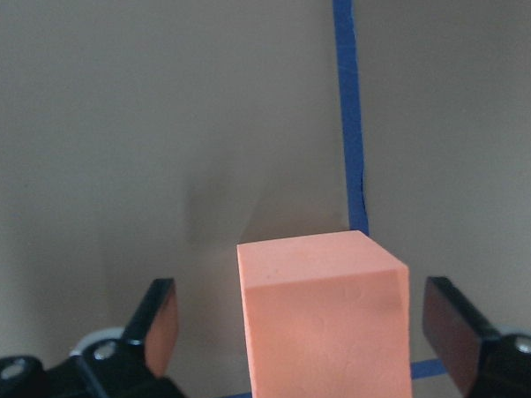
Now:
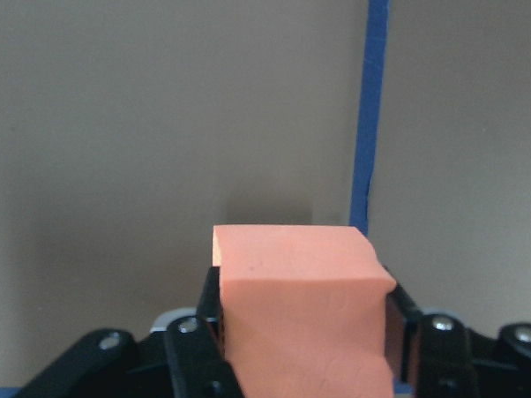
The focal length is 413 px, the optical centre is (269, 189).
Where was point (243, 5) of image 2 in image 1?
[219, 37]
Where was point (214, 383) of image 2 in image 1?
on the gripper
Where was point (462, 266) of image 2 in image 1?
[465, 243]
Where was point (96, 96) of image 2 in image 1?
[101, 140]
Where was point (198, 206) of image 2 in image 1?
[208, 224]
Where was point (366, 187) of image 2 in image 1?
[360, 183]
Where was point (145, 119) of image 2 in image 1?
[147, 153]
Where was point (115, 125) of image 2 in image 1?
[122, 163]
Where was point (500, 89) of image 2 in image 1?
[471, 72]
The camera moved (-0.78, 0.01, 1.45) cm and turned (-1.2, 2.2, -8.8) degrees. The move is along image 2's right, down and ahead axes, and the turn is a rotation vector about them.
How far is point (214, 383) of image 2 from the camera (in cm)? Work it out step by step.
Same point in image 1: it moves with the camera, so can't triangulate
Estimated depth ≈ 8.1 cm
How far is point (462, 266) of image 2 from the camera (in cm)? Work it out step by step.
Same point in image 1: (465, 243)
Lens distortion: small
Corrected for the turn = (465, 243) rotated by (1.2, -2.2, 8.8) degrees = (436, 261)
Parallax in x = 436 - 462 = -26 px
Pixels from centre = 436 - 269 = 167 px
Depth = (focal length * move right - pixels from centre * move ahead) / parallax = (413 * (-0.78) - 167 * 1.45) / (-26) = (-322.14 - 242.15) / (-26) = -564.29 / (-26) = 21.7 cm
